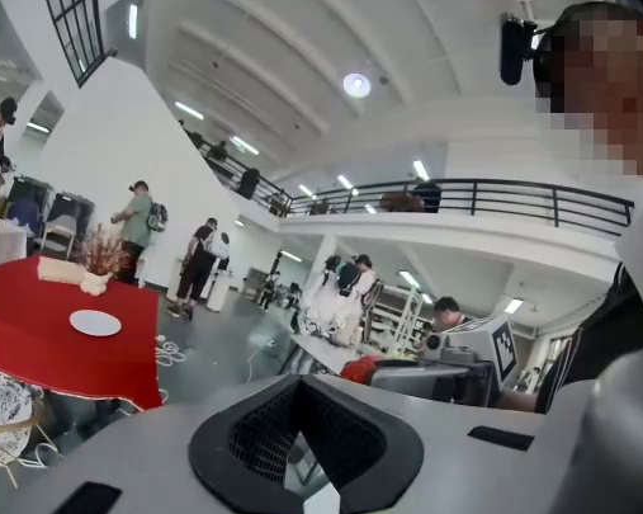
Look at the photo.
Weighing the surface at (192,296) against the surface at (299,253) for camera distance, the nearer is the surface at (192,296).
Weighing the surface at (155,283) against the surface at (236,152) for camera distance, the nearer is the surface at (155,283).
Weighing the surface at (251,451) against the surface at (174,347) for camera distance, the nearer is the surface at (251,451).
